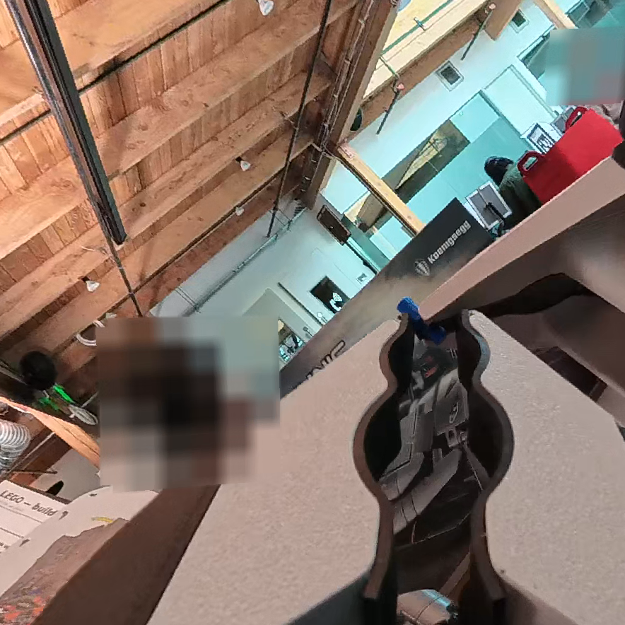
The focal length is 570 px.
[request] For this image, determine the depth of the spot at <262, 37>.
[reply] 553.2 centimeters
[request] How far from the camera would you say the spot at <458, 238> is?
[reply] 60.4 centimeters
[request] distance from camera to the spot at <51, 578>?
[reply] 46.0 centimeters
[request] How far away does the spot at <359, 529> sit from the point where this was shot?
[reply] 7.4 centimeters
